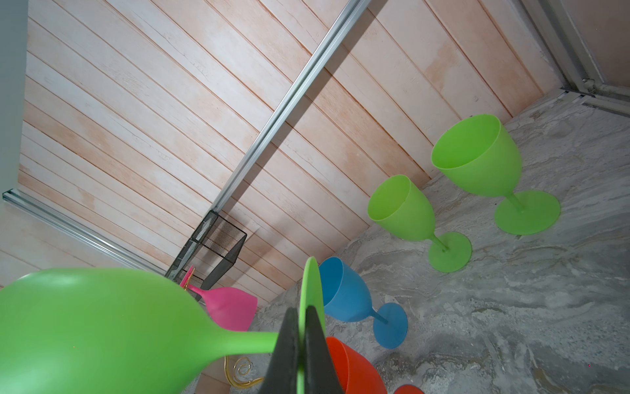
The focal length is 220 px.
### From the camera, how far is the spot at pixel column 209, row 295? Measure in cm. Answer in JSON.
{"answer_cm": 47.3}

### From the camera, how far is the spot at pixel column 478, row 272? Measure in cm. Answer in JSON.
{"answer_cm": 34.0}

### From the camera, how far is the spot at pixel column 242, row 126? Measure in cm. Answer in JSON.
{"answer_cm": 56.3}

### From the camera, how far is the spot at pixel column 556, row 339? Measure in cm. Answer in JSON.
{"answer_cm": 24.4}

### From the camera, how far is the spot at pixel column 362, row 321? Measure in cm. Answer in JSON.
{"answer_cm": 46.7}

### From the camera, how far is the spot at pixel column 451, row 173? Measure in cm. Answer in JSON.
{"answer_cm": 28.5}

